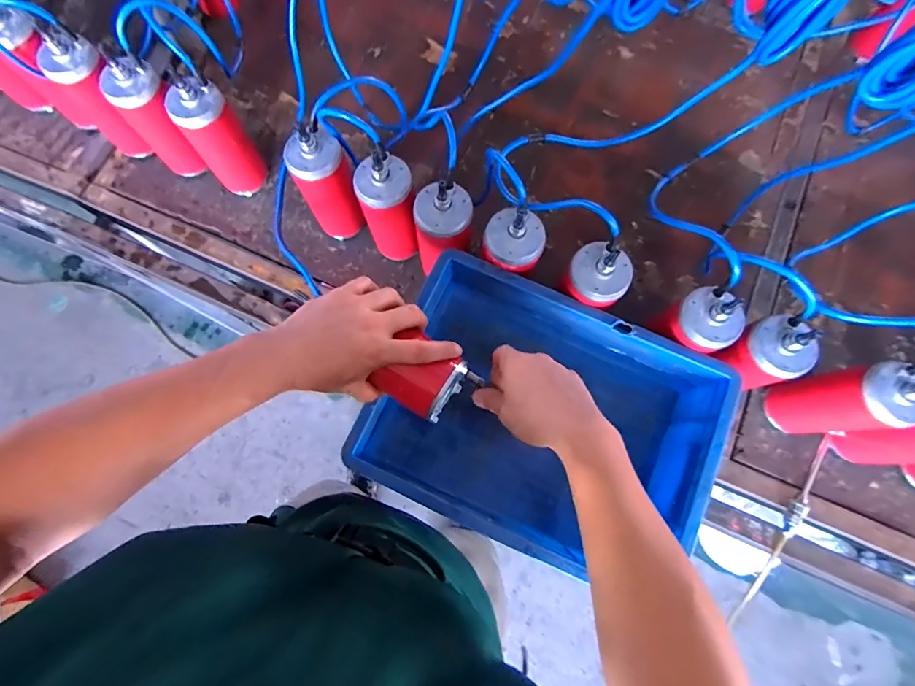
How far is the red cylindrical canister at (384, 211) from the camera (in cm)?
63.3
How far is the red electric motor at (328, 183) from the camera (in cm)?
64.5
